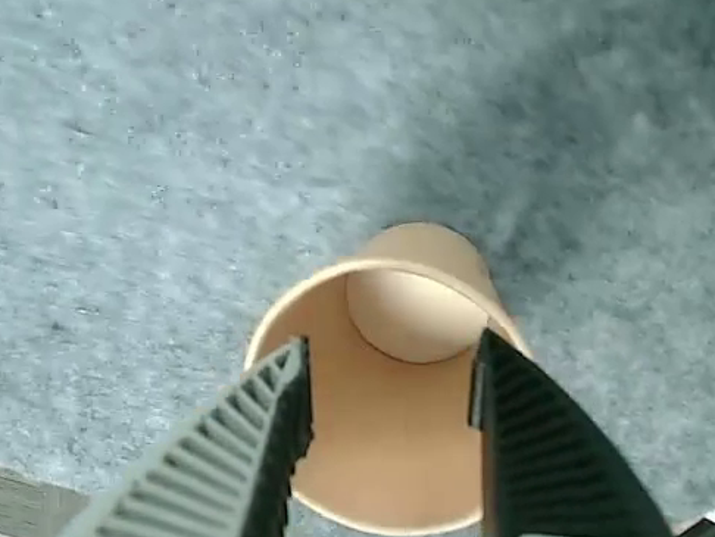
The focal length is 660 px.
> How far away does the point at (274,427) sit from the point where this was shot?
approximately 108 mm
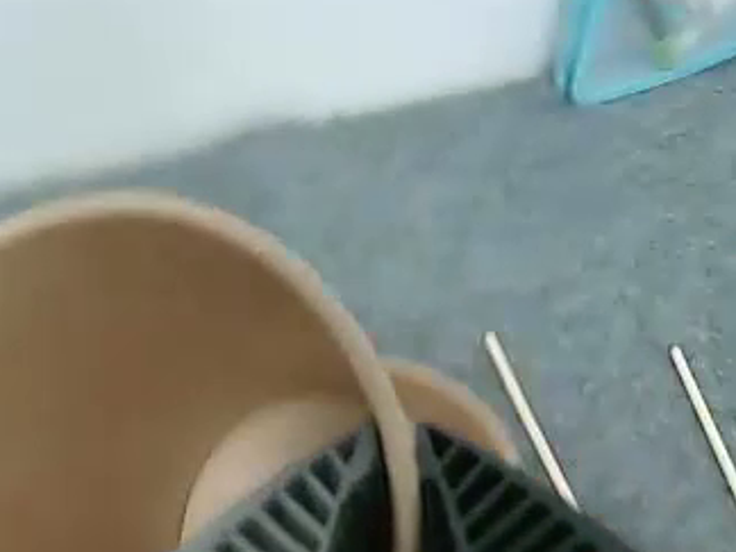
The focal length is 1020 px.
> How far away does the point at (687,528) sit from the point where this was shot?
approximately 474 mm
